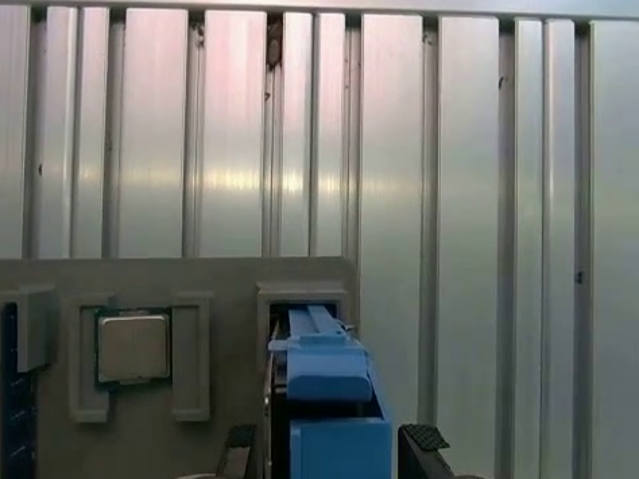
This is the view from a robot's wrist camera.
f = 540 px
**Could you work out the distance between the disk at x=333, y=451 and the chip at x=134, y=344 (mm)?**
~163 millimeters

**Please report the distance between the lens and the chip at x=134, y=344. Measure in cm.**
~24.4 centimeters

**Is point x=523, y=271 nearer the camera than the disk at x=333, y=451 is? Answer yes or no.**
no

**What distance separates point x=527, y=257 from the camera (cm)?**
~27.8 centimeters

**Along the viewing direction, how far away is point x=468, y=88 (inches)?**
~11.0 inches

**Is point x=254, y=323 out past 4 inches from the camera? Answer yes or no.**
yes

